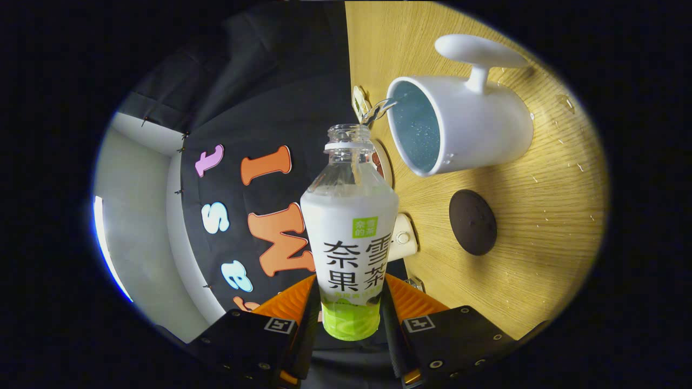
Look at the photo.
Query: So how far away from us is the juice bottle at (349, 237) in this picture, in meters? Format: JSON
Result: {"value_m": 0.086}
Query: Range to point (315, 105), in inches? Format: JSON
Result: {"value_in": 28.1}
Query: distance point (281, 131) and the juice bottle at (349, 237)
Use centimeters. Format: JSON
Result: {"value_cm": 80.8}
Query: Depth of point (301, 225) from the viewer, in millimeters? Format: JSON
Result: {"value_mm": 666}
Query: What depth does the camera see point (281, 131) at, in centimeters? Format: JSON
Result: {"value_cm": 71.5}
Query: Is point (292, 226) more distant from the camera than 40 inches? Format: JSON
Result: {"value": false}
